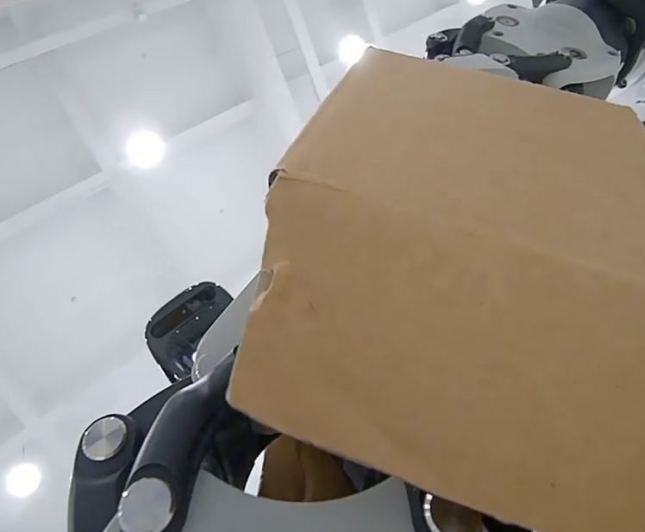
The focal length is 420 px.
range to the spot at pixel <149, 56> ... 284 cm
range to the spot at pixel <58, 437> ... 325 cm
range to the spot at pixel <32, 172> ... 276 cm
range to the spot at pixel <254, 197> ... 336 cm
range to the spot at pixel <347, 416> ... 6 cm
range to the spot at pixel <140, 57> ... 282 cm
